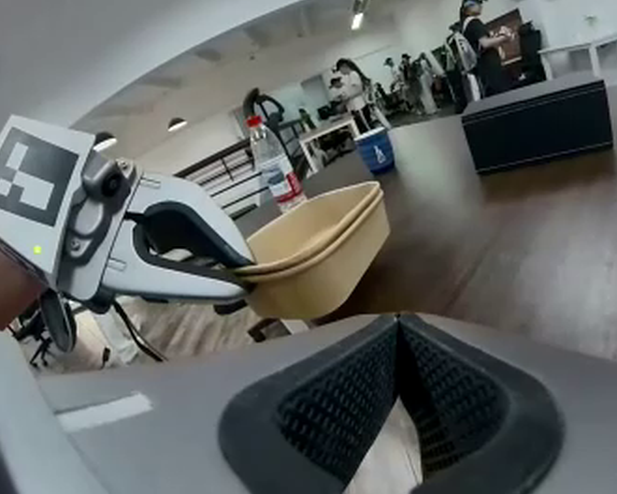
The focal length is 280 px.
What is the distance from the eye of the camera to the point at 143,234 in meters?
0.204

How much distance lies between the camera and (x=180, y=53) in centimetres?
245.6

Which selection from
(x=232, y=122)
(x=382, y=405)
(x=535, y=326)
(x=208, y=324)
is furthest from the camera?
(x=232, y=122)

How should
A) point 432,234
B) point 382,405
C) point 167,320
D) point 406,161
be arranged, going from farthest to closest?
point 167,320 → point 406,161 → point 432,234 → point 382,405

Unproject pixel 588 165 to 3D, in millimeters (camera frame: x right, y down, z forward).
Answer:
(343, -82, 229)

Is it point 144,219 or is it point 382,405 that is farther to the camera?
point 144,219

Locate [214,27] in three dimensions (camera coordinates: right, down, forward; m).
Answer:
(-1.089, -2.045, 2.328)

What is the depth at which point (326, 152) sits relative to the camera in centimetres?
377.8

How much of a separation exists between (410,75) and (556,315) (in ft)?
15.237

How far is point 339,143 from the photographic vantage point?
12.212 ft

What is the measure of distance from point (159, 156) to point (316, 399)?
17.658ft

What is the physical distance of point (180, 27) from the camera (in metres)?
2.332

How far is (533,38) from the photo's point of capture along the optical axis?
204.3 cm

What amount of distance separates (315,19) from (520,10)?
311.6 centimetres

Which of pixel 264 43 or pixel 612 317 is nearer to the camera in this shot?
pixel 612 317

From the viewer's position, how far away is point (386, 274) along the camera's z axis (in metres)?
0.308

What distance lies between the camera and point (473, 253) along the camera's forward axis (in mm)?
251

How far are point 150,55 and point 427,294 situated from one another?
3433 mm

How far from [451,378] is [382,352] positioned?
0.090 ft

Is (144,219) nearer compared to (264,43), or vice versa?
(144,219)

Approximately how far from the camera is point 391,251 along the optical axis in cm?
33.7

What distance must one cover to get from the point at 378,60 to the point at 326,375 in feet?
16.290

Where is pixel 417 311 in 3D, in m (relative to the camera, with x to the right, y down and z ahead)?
(0.091, 0.059, 0.238)
